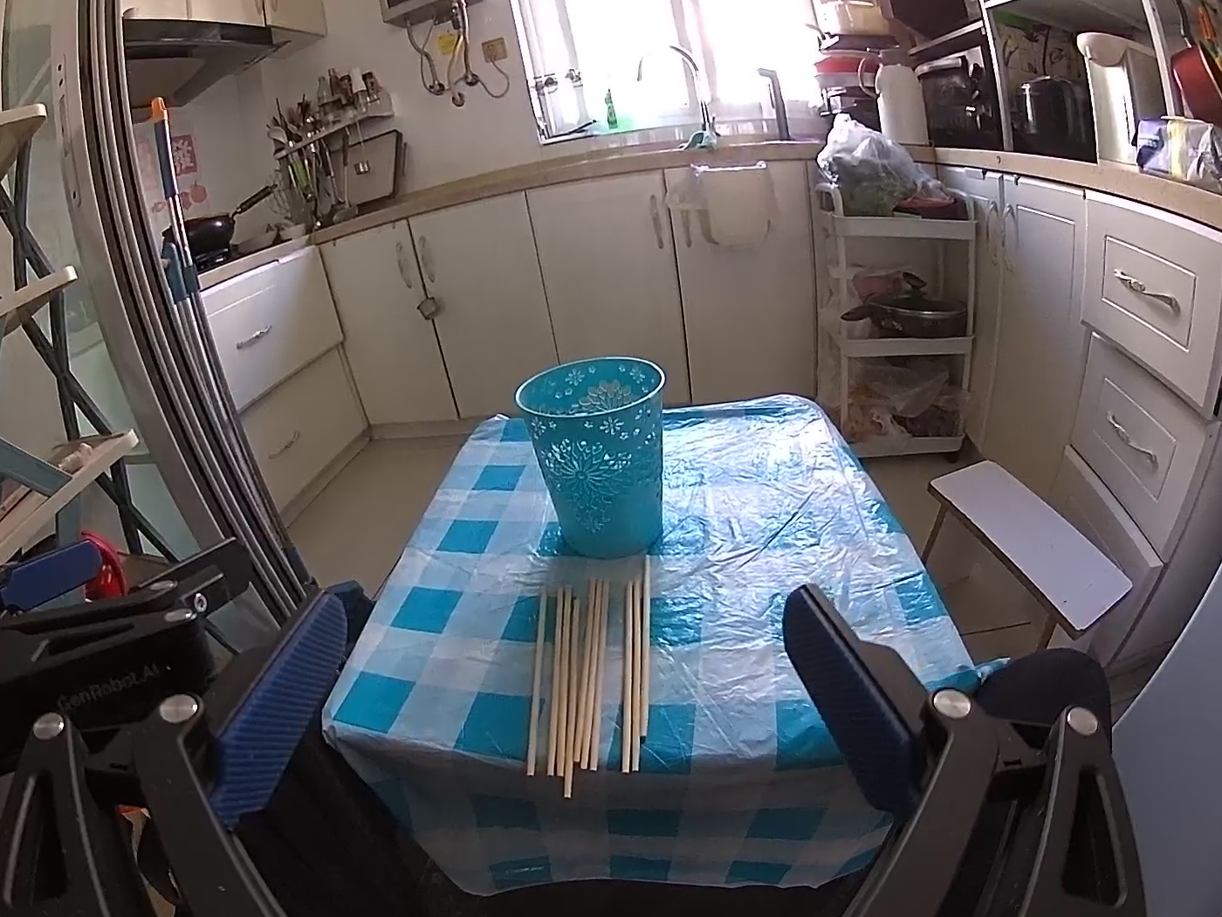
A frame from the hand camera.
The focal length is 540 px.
Is the teal basket near (610, 479) more than 30 cm in width? True or false? false
I'm curious how long the teal basket near (610, 479) is. (in cm) A rough figure will do. 19
Who is nearer to the camera, the white shelf rack near (838, 231) or the cloth near (741, 791)? cloth
i need the depth for the teal basket near (610, 479)
(in cm) A rough figure will do. 45
